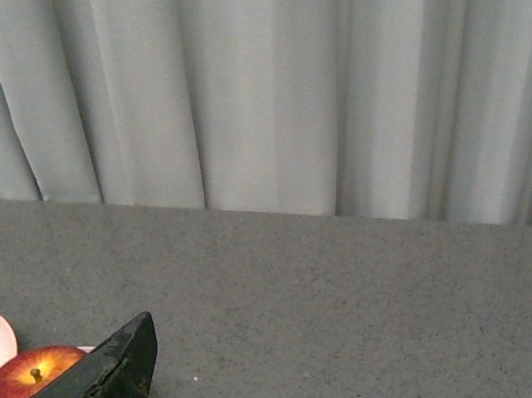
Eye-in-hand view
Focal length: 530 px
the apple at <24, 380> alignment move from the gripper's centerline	left: 202 mm; down: 201 mm
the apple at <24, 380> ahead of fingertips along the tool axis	164 mm
